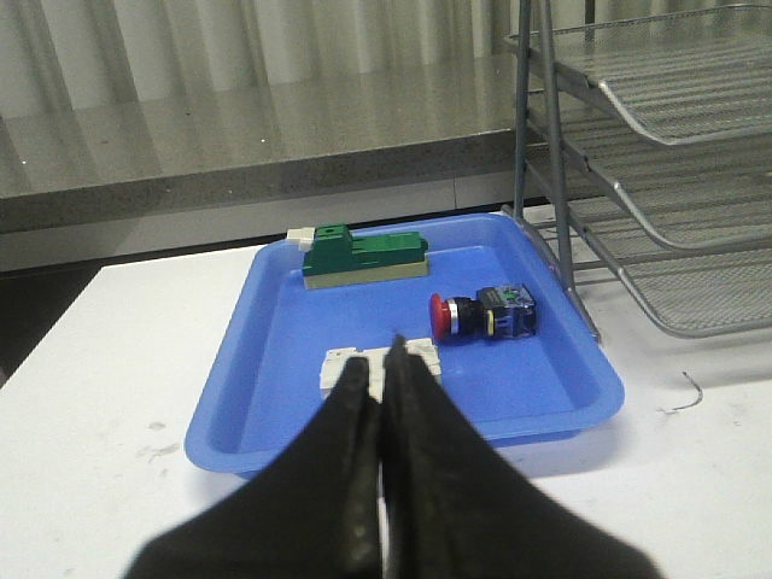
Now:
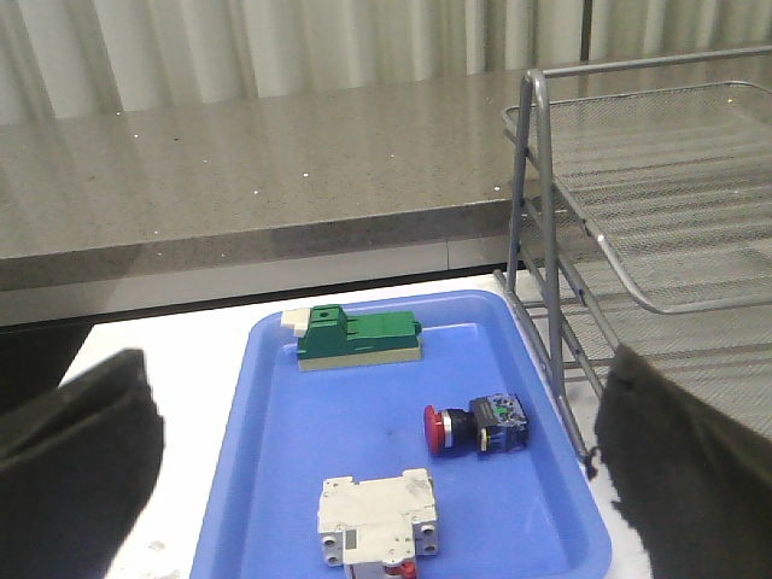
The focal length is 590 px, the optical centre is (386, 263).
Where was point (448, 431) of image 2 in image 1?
[454, 316]
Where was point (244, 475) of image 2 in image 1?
[246, 363]
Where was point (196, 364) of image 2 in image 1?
[202, 290]
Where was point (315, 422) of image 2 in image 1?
[320, 326]
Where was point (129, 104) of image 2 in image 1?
[144, 95]
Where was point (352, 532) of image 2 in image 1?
hidden
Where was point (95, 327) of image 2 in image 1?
[102, 269]
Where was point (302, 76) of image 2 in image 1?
[311, 63]
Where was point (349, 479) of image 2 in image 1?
[352, 349]
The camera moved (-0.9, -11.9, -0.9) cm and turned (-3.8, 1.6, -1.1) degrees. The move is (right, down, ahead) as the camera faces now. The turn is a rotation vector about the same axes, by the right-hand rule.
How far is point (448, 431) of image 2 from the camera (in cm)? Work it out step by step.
In image 1: (454, 316)
Lens distortion: small
Without the rotation = (454, 316) rotated by (3.8, -1.6, 1.1) degrees = (436, 278)
Parallax in y = 278 - 431 = -153 px
Pixels from centre = 278 - 263 = 15 px
Depth = (focal length * move down - pixels from centre * move ahead) / parallax = (590 * (-11.9) - 15 * (-0.9)) / (-153) = (-7021 - (-13.5)) / (-153) = -7007.5 / (-153) = 45.8 cm
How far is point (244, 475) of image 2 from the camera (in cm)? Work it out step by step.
In image 1: (246, 363)
Lens distortion: small
Without the rotation = (246, 363) rotated by (3.8, -1.6, 1.1) degrees = (228, 321)
Parallax in y = 321 - 475 = -154 px
Pixels from centre = 321 - 263 = 58 px
Depth = (focal length * move down - pixels from centre * move ahead) / parallax = (590 * (-11.9) - 58 * (-0.9)) / (-154) = (-7021 - (-52.2)) / (-154) = -6968.8 / (-154) = 45.3 cm
